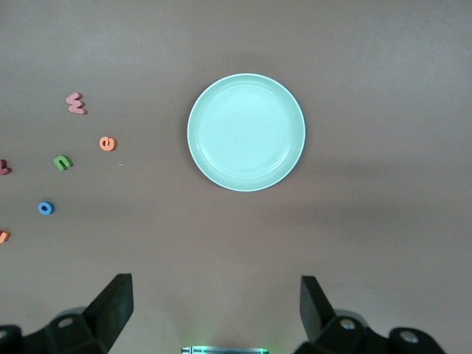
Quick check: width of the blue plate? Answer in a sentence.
The width across the blue plate works out to 19.7 centimeters.

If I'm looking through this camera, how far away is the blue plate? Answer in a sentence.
In camera coordinates, the blue plate has a depth of 49.5 centimeters.

